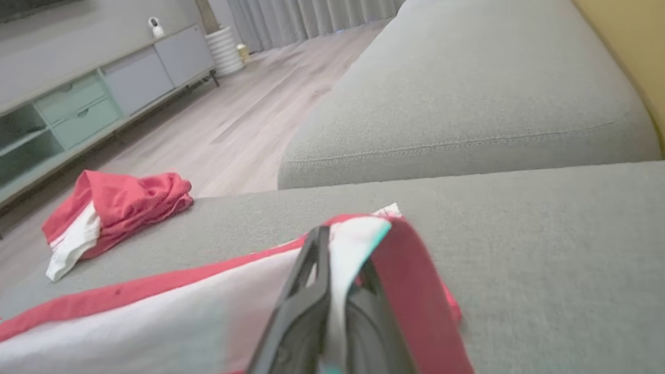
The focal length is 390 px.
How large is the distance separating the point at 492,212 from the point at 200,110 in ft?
8.70

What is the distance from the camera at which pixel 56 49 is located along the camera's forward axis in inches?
94.54

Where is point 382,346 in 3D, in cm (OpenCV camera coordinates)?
(0.8, 2.7, 6.4)

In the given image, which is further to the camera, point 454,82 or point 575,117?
point 454,82

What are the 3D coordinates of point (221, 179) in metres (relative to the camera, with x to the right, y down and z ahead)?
(-0.444, -0.031, 1.553)

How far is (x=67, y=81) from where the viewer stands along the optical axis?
82.11 inches

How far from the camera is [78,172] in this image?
2298 mm

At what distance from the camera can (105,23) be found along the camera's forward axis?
2.71m

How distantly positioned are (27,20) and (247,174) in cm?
188.8

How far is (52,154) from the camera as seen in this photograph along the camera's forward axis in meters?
2.10

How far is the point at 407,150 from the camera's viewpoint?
570mm

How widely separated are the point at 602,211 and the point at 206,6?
12.146ft

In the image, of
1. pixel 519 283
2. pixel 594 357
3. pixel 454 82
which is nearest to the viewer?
pixel 594 357

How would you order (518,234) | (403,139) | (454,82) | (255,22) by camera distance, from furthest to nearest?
(255,22), (454,82), (403,139), (518,234)

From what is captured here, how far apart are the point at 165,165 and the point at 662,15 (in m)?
1.92

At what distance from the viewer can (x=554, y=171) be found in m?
0.36

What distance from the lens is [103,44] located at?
2.69m

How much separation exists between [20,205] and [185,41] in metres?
1.59

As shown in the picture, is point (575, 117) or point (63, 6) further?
point (63, 6)

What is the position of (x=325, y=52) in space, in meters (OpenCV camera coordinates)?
(-0.056, -1.058, 3.093)

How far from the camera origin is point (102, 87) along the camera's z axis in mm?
2298

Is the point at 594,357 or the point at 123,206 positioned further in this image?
the point at 123,206

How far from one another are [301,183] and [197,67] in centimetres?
273.9
